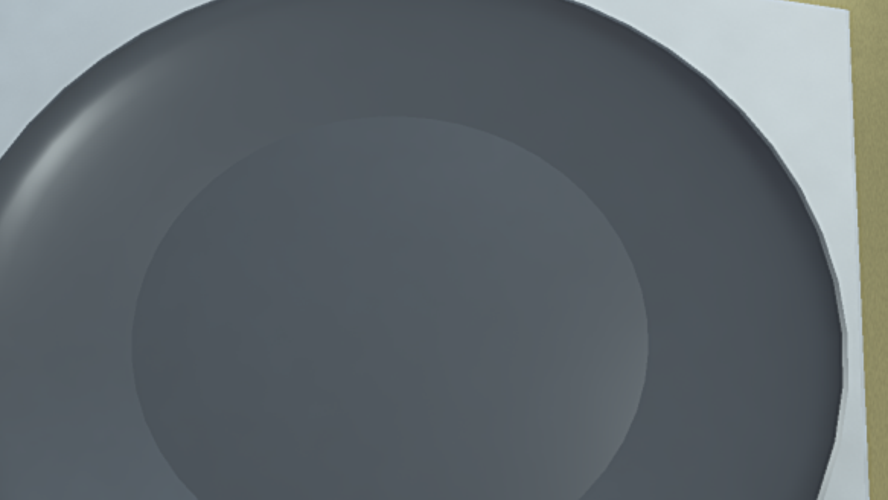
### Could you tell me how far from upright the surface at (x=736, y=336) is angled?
66 degrees

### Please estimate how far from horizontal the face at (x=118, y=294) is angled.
20 degrees

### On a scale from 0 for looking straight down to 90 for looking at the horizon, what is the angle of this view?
33 degrees

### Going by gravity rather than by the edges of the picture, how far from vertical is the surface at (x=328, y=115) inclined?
71 degrees

